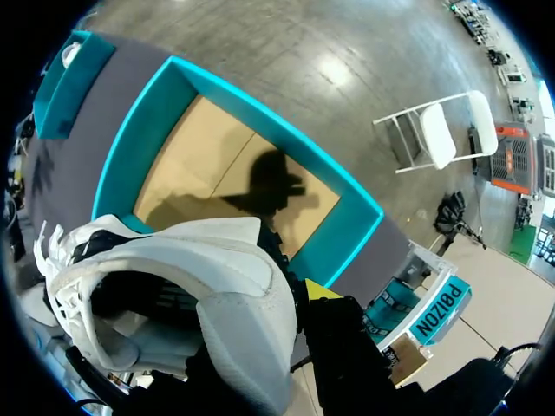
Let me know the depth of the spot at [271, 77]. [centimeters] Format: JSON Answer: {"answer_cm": 93.8}
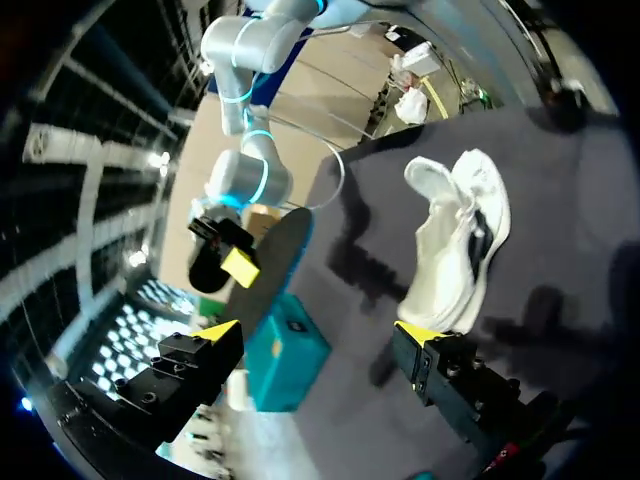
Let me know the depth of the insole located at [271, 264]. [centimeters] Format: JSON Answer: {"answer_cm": 18.3}
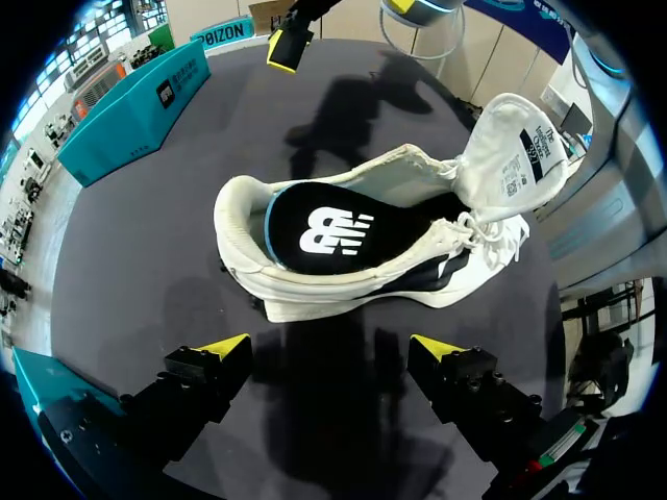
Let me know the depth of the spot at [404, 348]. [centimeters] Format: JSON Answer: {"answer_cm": 18.1}
